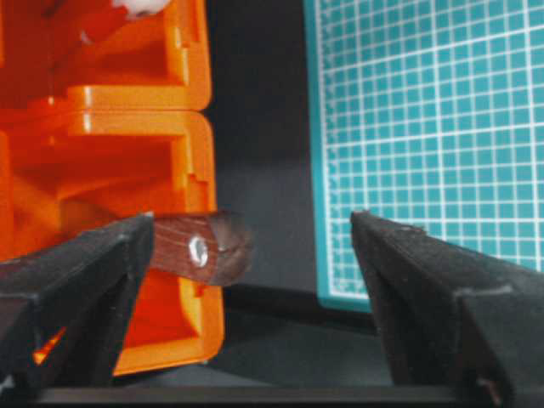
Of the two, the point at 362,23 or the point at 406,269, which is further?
the point at 362,23

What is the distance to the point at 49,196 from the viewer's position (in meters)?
0.336

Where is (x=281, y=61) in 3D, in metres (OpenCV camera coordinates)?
(0.014, -0.101, 0.393)

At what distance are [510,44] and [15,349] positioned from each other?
0.295 metres

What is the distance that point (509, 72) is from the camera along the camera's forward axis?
0.293 meters

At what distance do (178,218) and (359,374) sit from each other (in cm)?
20.9

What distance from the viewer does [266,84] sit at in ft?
1.320

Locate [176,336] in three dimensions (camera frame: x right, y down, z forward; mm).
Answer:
(-36, 58, 230)

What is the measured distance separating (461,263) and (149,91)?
0.157m

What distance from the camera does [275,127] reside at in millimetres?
398

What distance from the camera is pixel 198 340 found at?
22.8 centimetres

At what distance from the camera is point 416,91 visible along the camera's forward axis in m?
0.327

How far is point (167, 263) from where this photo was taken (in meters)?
0.201

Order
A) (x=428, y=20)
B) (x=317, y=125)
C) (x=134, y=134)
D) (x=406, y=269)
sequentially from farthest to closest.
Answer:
(x=317, y=125)
(x=428, y=20)
(x=134, y=134)
(x=406, y=269)

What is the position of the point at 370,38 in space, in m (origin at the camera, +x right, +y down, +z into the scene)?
(0.069, -0.104, 0.346)

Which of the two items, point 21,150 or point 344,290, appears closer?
point 21,150

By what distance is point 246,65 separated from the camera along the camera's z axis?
1.359ft

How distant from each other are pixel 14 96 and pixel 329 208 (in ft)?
0.696

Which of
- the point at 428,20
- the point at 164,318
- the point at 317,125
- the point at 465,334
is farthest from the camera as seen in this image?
the point at 317,125

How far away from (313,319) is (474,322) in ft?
1.026

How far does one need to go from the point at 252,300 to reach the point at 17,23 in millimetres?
250

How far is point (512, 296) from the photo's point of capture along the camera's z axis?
0.082m

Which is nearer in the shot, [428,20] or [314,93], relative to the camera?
[428,20]
